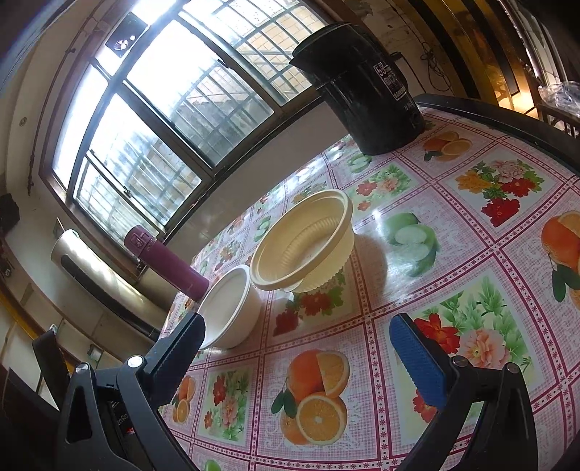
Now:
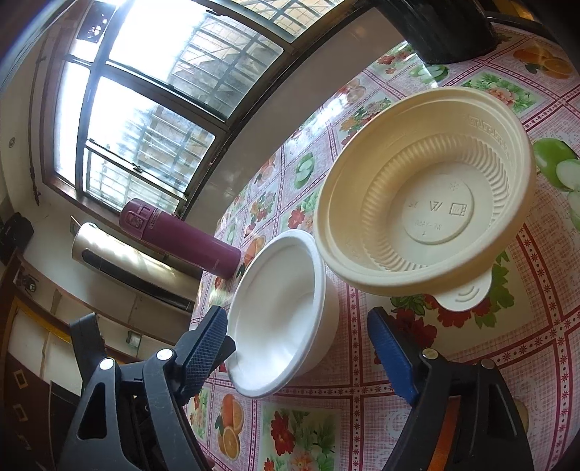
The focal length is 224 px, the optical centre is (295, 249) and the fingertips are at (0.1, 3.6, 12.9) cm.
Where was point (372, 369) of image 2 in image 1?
[271, 339]
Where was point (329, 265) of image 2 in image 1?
[253, 281]
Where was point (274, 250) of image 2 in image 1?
[230, 277]
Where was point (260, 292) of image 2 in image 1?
[218, 301]
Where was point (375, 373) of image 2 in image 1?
[272, 341]
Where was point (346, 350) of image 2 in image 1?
[260, 332]
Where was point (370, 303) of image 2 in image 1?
[276, 307]
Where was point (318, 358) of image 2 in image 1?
[242, 336]
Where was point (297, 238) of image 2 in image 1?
[242, 269]
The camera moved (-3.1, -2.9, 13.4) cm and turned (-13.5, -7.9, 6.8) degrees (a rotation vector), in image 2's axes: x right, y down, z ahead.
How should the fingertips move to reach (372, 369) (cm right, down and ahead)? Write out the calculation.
Same point in image 1: (271, 339)
Lens distortion: large, but it has little effect on this depth
With the camera's turn undone = (271, 339) rotated by (13.5, 7.9, -6.8) degrees = (310, 282)
Parallax in y = 282 − 369 = -87 px
Pixels from centre = 282 − 249 = 33 px
Depth = (focal length × move down − pixels from centre × move ahead) ÷ parallax = (224 × (-2.9) − 33 × 13.4) ÷ (-87) = (-649.6 − 442.2) ÷ (-87) = -1091.8 ÷ (-87) = 12.5 cm
Right of the camera ≈ 5.0 cm
Down from the camera ≈ 7.8 cm
Offset = (right, down, depth) − fingertips = (5.0, 7.8, 12.5) − (0.1, 3.6, 12.9) = (4.9, 4.2, -0.4) cm
Between the fingers? no
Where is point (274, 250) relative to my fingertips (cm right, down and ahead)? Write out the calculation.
Same point in image 1: (230, 277)
Lens distortion: too large to triangulate
Estimated depth ≈ 18.8 cm
Right of the camera = (x − centre x) × depth ÷ focal length = (274 − 295) × 18.8 ÷ 224 = -1.8 cm
Down from the camera = (y − centre y) × depth ÷ focal length = (250 − 249) × 18.8 ÷ 224 = 0.1 cm
Offset = (right, down, depth) − fingertips = (-1.8, 0.1, 18.8) − (0.1, 3.6, 12.9) = (-1.9, -3.5, 5.9) cm
Between the fingers? no
